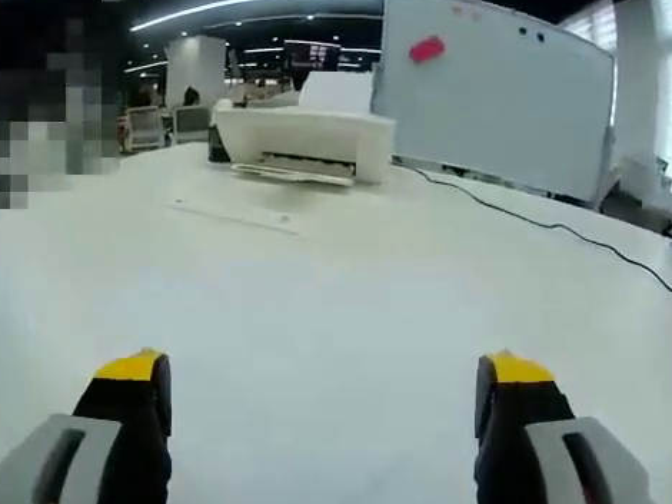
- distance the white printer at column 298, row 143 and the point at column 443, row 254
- 17.6 inches
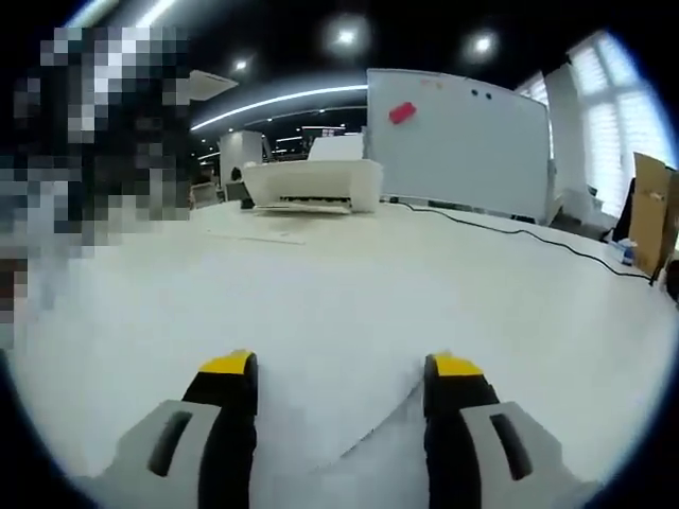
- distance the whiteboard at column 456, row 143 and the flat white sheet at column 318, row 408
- 38.3 inches
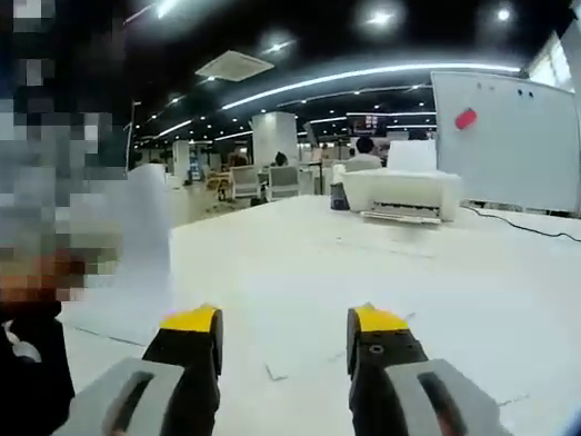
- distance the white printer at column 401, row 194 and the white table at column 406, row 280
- 17.7 inches
